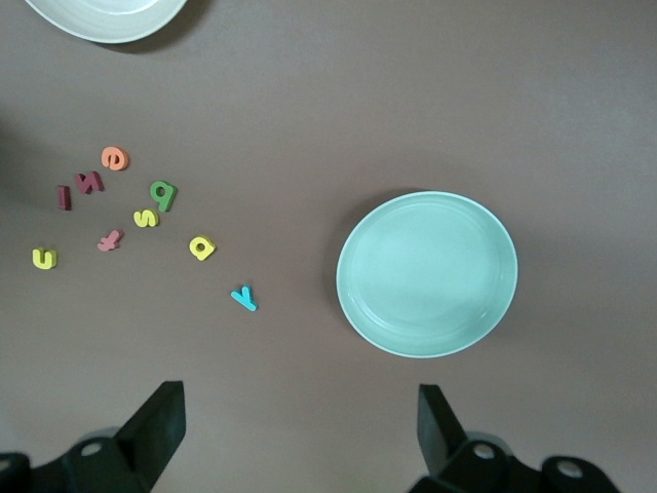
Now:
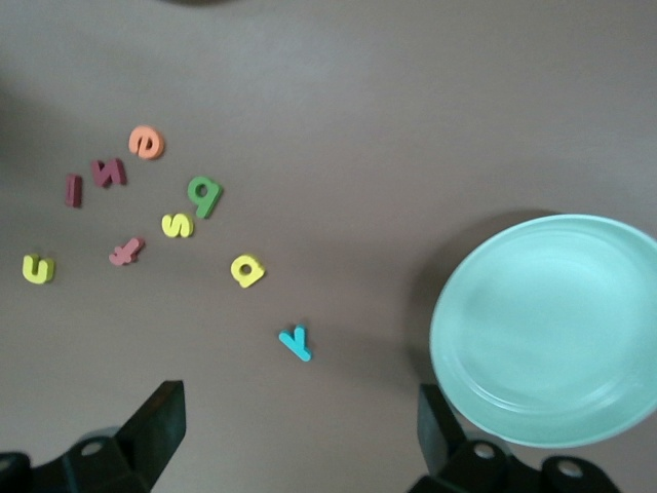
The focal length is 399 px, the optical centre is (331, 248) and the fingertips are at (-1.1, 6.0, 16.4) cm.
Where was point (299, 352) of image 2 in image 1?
[247, 305]
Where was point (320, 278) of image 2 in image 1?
[256, 249]
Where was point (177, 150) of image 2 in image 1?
[138, 162]
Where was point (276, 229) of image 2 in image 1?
[220, 215]
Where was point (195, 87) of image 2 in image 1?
[146, 114]
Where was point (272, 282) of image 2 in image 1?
[222, 255]
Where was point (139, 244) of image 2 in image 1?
[119, 234]
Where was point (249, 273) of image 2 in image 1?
[204, 249]
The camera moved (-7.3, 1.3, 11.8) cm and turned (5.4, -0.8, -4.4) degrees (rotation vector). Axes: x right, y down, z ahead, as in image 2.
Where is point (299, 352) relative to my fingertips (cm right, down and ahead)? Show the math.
Same point in image 1: (247, 305)
Lens distortion: small
Without the rotation = (247, 305) rotated by (-5.4, 0.8, 4.4) degrees = (246, 337)
Disparity in x = 246 - 299 = -53 px
Pixels from centre = 246 - 331 = -85 px
Depth = (focal length * move right - pixels from centre * move ahead) / disparity = (399 * (-7.3) - (-85) * 11.8) / (-53) = (-2912.7 - (-1003)) / (-53) = -1909.7 / (-53) = 36.0 cm
Right of the camera = (x - centre x) * depth / focal length = (299 - 331) * 36.0 / 399 = -2.9 cm
Down from the camera = (y - centre y) * depth / focal length = (352 - 248) * 36.0 / 399 = 9.4 cm
From the fingertips = (right, down, depth) - fingertips = (-2.9, 9.4, 36.0) - (-1.1, 6.0, 16.4) = (-1.8, 3.4, 19.6) cm
Between the fingers? no
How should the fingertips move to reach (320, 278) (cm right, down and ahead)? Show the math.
Same point in image 1: (256, 249)
Lens distortion: small
Without the rotation = (256, 249) rotated by (-5.4, 0.8, 4.4) degrees = (260, 281)
Disparity in x = 260 - 320 = -60 px
Pixels from centre = 260 - 331 = -71 px
Depth = (focal length * move right - pixels from centre * move ahead) / disparity = (399 * (-7.3) - (-71) * 11.8) / (-60) = (-2912.7 - (-837.8)) / (-60) = -2074.9 / (-60) = 34.6 cm
Right of the camera = (x - centre x) * depth / focal length = (320 - 331) * 34.6 / 399 = -1.0 cm
Down from the camera = (y - centre y) * depth / focal length = (278 - 248) * 34.6 / 399 = 2.6 cm
From the fingertips = (right, down, depth) - fingertips = (-1.0, 2.6, 34.6) - (-1.1, 6.0, 16.4) = (0.1, -3.4, 18.2) cm
Between the fingers? no
